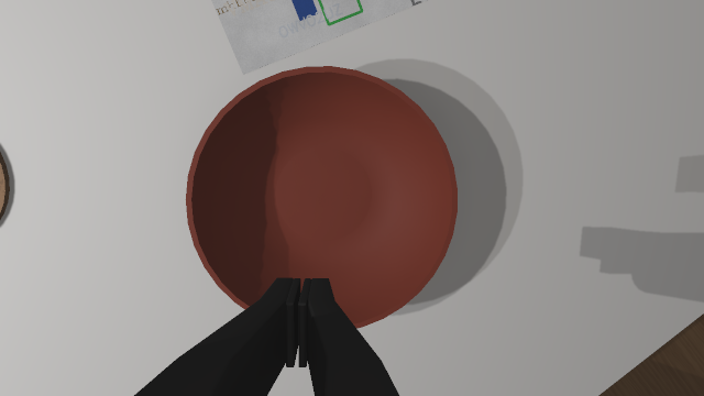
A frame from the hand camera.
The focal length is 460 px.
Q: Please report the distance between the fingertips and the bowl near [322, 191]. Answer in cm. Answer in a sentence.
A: From the end effector fingertips to the bowl near [322, 191] it is 16.0 cm.
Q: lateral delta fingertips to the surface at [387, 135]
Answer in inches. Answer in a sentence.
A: Relative to the jaws, the side-to-side position of the surface at [387, 135] is 1.4 in to the right.
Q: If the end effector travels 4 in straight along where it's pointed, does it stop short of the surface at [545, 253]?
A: Yes.
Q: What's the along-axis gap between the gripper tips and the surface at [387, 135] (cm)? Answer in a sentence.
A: In the pointing direction, the distance still to close between the jaws and the surface at [387, 135] is 15.1 cm.
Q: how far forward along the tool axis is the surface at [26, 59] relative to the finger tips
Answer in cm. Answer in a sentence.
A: The axial distance from the jaws to the surface at [26, 59] is 15.5 cm.
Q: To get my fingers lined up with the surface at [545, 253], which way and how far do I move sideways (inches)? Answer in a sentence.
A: The side-to-side move that centers the gripper on the surface at [545, 253] is 5.6 in to the right.
